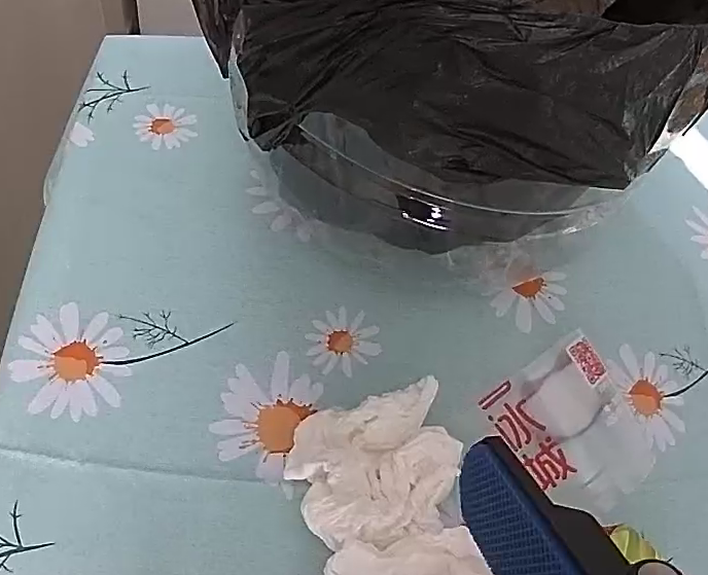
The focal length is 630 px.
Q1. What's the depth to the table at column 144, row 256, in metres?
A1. It's about 0.321 metres away.

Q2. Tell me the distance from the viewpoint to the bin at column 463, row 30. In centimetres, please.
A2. About 17.8 centimetres.

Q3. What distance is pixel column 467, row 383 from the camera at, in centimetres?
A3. Roughly 31.5 centimetres from the viewpoint.

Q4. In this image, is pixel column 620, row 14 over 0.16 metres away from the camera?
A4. yes

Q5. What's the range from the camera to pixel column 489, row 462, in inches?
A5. It's about 4.2 inches away.

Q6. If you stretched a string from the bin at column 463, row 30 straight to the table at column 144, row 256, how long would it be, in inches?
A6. 8.4 inches

